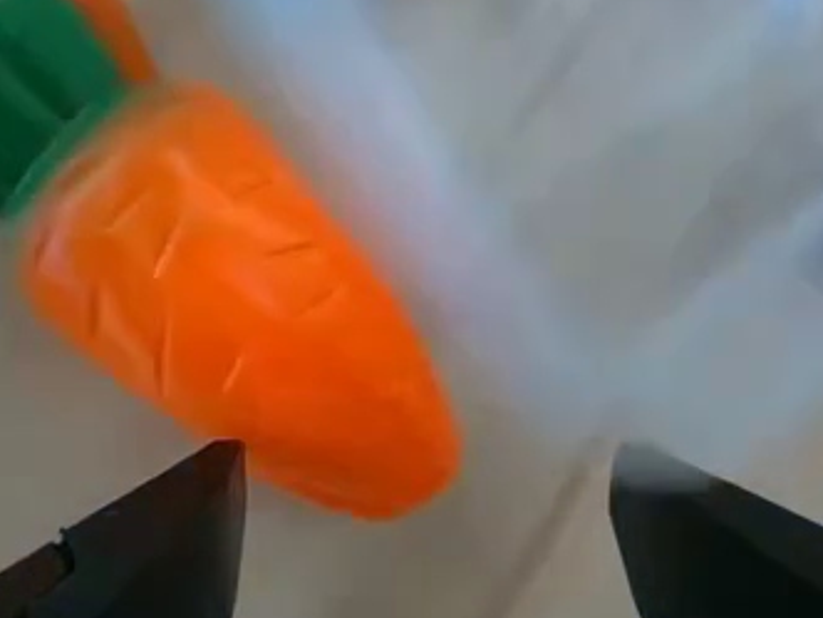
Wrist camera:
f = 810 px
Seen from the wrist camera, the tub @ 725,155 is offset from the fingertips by nine centimetres right.
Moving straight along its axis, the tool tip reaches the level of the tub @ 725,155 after twelve centimetres.
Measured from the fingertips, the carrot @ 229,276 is four centimetres away.
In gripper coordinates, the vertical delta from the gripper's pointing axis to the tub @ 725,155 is three centimetres up.
